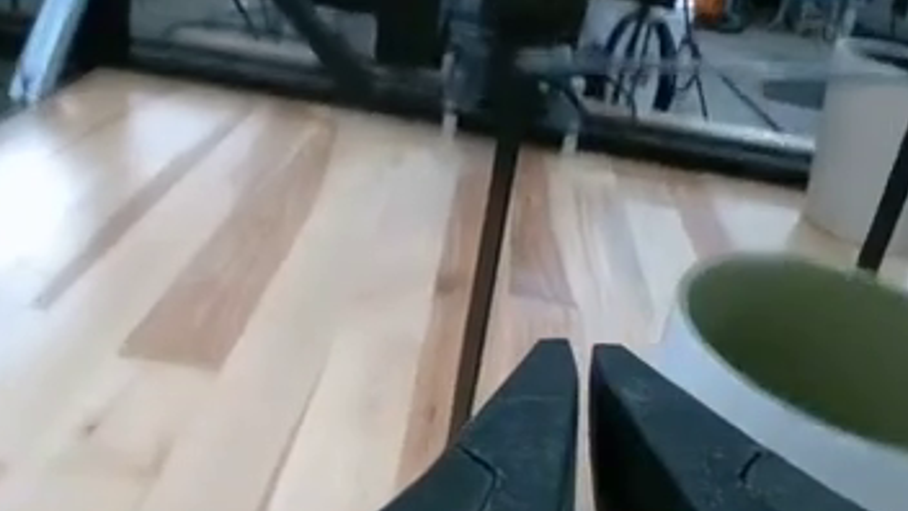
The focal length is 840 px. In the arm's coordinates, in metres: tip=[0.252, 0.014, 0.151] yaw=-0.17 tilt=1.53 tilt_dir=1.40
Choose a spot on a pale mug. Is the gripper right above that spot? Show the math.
Pale mug: pixel (857, 385)
Going straight down, the gripper lands: below the image
Offset right in the image ≈ 0.105 m
Offset up in the image ≈ 0.117 m
Image right, in the arm's axes = (cos(yaw), sin(yaw)) = (cos(-0.17), sin(-0.17)) = (0.986, -0.169)
Image up, in the arm's axes = (-sin(yaw), cos(yaw)) = (0.169, 0.986)
Move = offset right × image right + offset up × image up = 0.105 × (0.986, -0.169) + 0.117 × (0.169, 0.986) = (0.123, 0.098) m
Target = tip + move = (0.252, 0.014) + (0.123, 0.098) = (0.375, 0.112) m
Distance to move = √(0.123² + 0.098²) = 0.157 m
Lined up (within 0.02 m)? 0.157 ≥ 0.02, so no
